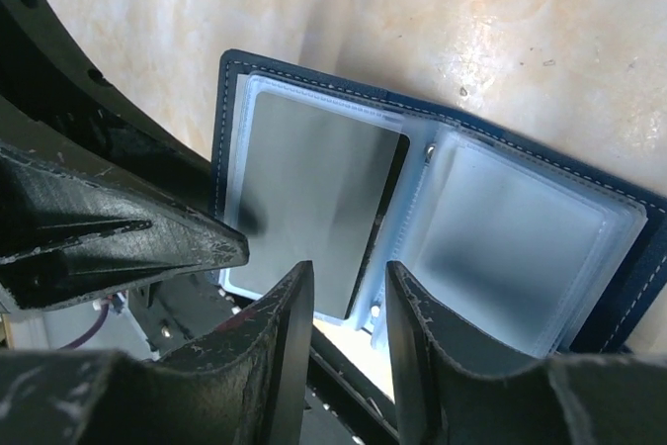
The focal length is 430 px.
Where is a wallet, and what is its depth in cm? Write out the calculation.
Position in the image: (368, 178)
Edges: (212, 172), (656, 295)
Size in the image = sqrt((656 - 212)^2 + (295 - 172)^2) = 461 px
Actual size: about 14.6 cm
Depth = focal length * actual size / size in the image = 430 * 14.6 / 461 = 13.6 cm
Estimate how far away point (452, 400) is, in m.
0.054
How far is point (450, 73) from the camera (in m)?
0.146
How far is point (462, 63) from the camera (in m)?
0.142
